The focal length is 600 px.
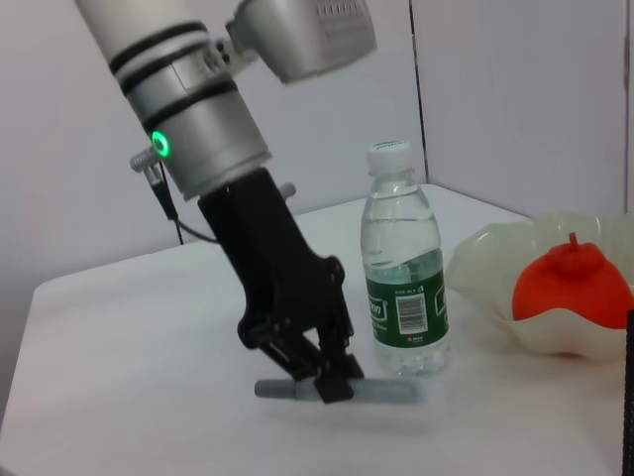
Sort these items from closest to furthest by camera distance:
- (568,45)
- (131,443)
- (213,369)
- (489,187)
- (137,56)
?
(137,56) → (131,443) → (213,369) → (568,45) → (489,187)

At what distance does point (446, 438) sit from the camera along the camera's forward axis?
15.49 inches

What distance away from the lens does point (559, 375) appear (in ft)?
1.441

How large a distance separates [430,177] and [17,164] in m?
0.591

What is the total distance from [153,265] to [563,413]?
1.839 ft

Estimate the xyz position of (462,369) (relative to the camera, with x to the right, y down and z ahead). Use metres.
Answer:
(0.107, 0.100, 0.464)

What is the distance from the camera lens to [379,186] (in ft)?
1.407

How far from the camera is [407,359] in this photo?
456 millimetres

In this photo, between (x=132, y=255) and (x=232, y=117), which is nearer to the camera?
(x=232, y=117)

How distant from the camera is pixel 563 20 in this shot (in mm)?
611

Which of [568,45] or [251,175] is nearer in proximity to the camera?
[251,175]

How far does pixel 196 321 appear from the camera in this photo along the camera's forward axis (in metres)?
0.616

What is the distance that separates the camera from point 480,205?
82.1cm

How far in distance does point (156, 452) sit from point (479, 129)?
0.576 meters

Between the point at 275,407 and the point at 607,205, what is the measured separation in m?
0.402

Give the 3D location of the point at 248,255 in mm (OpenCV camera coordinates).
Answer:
(-42, 9, 335)

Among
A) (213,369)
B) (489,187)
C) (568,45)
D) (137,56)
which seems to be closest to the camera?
(137,56)

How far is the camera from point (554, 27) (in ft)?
2.053

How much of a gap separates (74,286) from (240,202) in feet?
1.733

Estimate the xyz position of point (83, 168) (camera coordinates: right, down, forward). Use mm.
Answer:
(-315, -94, 794)

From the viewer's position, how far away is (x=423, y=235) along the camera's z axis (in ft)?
1.405

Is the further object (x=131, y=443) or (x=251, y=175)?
(x=131, y=443)

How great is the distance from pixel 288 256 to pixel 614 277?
10.32 inches
